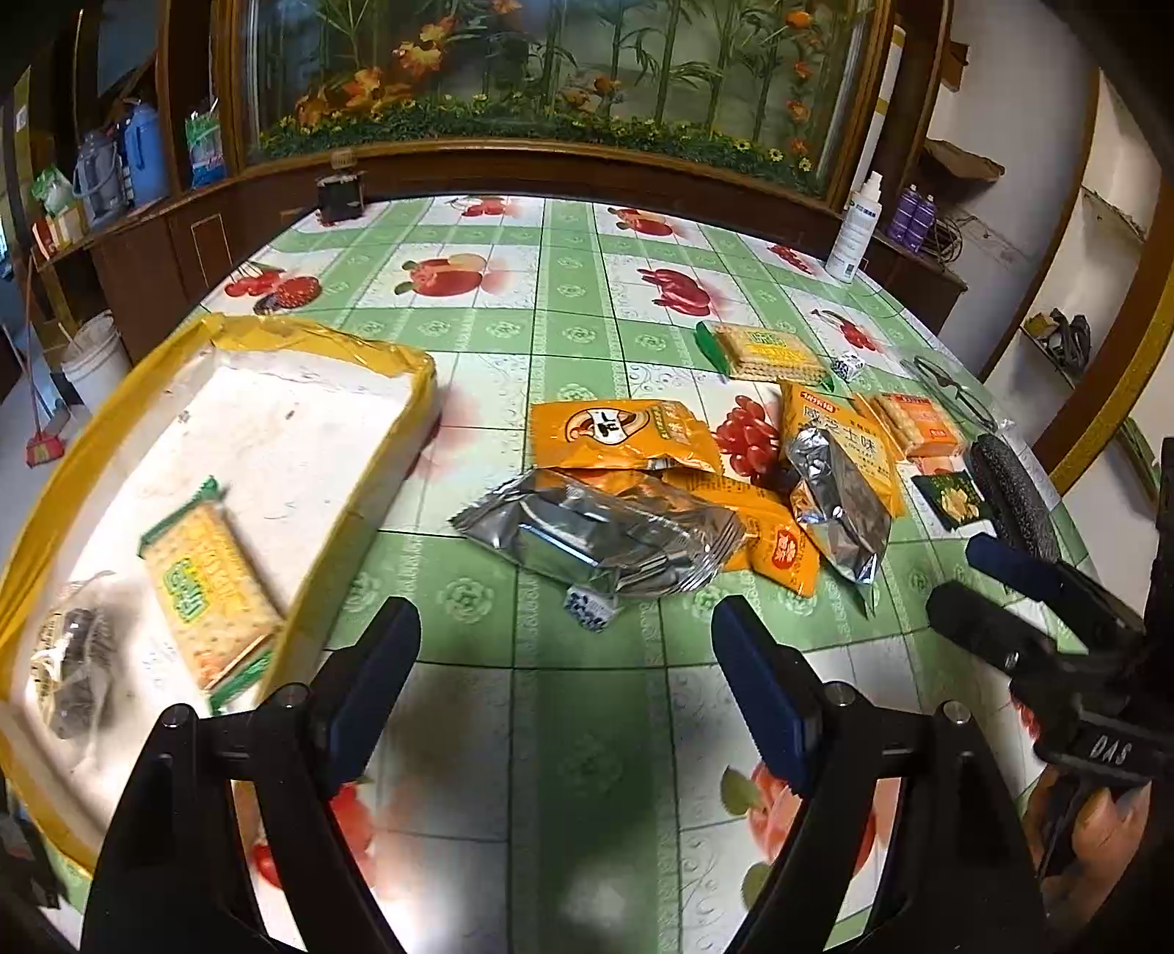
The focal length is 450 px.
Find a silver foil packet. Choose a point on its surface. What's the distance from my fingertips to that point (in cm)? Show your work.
Where the fingertips would meet: pixel (563, 599), depth ≈ 13.1 cm
Silver foil packet: pixel (646, 541), depth ≈ 16.7 cm
Ahead = object depth − fingertip depth = 16.7 − 13.1 = 3.6 cm
Right of the fingertips ≈ 3.1 cm
Down from the fingertips ≈ -1.2 cm
Distance = √(ahead² + right² + down²) = √(3.6² + 3.1² + (-1.2)²) = 4.9 cm
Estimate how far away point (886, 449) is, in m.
0.252
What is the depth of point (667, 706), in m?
0.157
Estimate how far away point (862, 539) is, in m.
0.177
